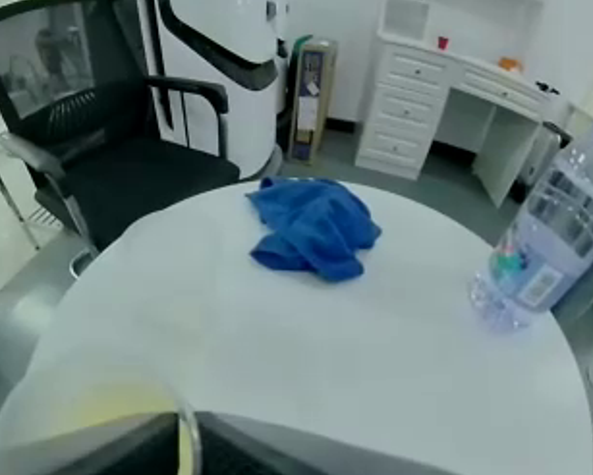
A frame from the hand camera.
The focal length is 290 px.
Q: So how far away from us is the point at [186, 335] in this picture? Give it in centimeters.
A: 19.9cm
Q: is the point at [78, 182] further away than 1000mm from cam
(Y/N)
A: N
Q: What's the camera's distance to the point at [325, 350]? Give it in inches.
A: 8.4in
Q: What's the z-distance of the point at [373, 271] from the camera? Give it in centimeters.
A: 28.2cm
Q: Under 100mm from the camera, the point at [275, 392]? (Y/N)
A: N
